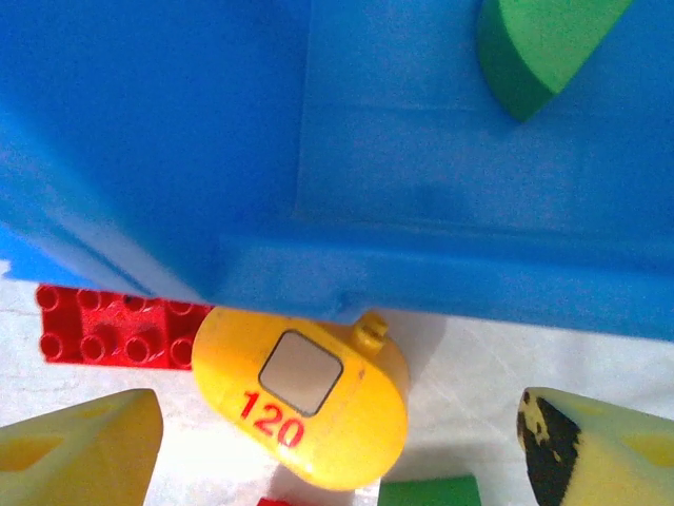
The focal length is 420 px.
Q: Sliding the camera sideways to centre the red brick near column 105, row 326, which way should it move, left or right?
a) right b) left
A: b) left
Q: In this photo, which edge of the red brick near column 105, row 326 faces toward the yellow rounded brick near column 306, row 406: left or right?
a) right b) left
A: a) right
Q: Scrolling through this picture from its lower end, which of the yellow rounded brick near column 306, row 406 or the red brick near column 105, row 326 do you come across first?
a) the yellow rounded brick b) the red brick
A: a) the yellow rounded brick
Q: Sweeping your gaze down the frame from its upper edge, which would you notice first, the yellow rounded brick near column 306, row 406 or the red brick near column 105, row 326?
a) the yellow rounded brick b) the red brick
A: b) the red brick
